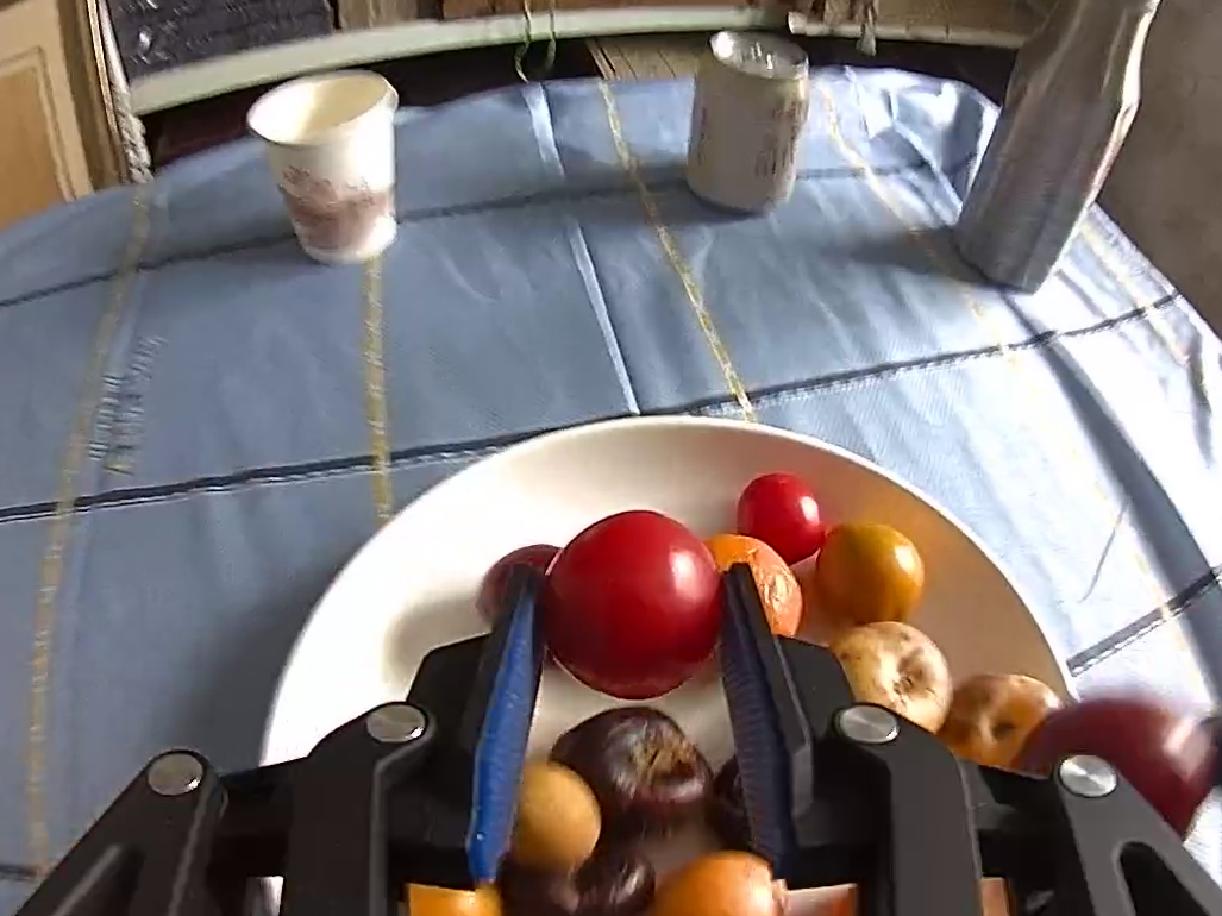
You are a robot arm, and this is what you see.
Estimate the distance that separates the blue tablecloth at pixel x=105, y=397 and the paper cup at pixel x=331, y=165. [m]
0.160 m.
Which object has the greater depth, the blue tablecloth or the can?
The can.
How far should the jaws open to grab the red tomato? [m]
0.027 m.
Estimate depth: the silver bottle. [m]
0.315 m.
